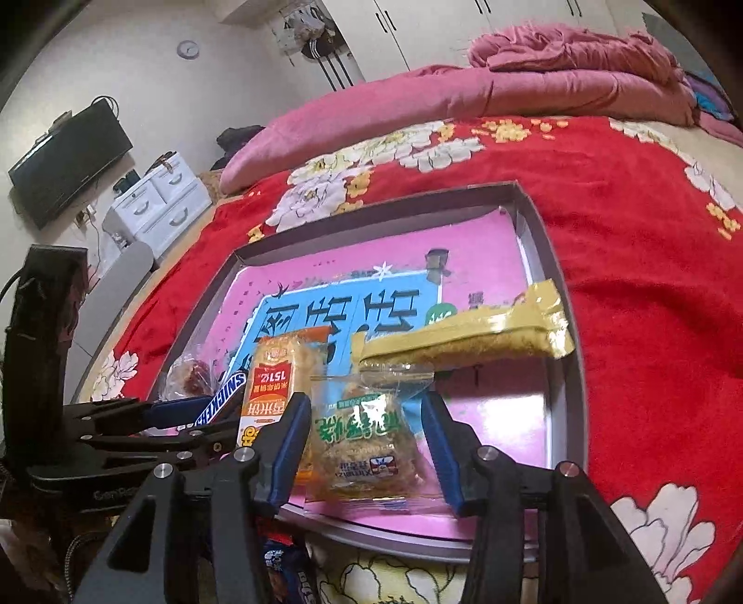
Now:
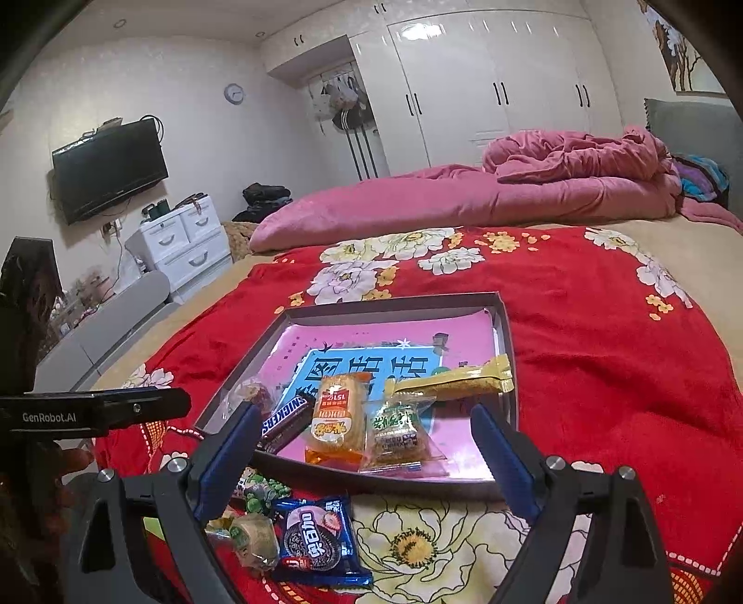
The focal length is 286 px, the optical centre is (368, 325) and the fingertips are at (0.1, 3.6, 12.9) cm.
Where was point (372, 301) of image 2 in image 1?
[338, 216]
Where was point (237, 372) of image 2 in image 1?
[180, 344]
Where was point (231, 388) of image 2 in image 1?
[174, 367]
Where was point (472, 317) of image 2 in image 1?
[482, 221]
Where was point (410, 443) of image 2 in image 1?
[384, 471]
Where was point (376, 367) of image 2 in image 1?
[342, 312]
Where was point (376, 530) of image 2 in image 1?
[343, 591]
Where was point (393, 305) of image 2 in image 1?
[366, 216]
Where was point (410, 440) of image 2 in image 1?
[383, 467]
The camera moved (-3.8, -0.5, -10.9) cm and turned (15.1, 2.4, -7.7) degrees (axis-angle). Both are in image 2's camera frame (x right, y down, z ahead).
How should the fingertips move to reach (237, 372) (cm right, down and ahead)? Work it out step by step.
Same point in image 1: (180, 344)
Lens distortion: too large to triangulate
Depth ≈ 32.7 cm
Right of the camera ≈ -16.2 cm
Down from the camera ≈ 5.8 cm
From the fingertips = (right, down, depth) − fingertips = (-16.2, 5.8, 32.7) − (0.1, 3.6, 12.9) = (-16.3, 2.2, 19.8) cm
Would closing now pinch that exact spot? no
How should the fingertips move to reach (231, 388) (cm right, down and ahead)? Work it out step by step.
Same point in image 1: (174, 367)
Lens distortion: too large to triangulate
Depth ≈ 31.3 cm
Right of the camera ≈ -16.6 cm
Down from the camera ≈ 7.6 cm
From the fingertips = (right, down, depth) − fingertips = (-16.6, 7.6, 31.3) − (0.1, 3.6, 12.9) = (-16.7, 4.0, 18.4) cm
Would closing now pinch that exact spot? no
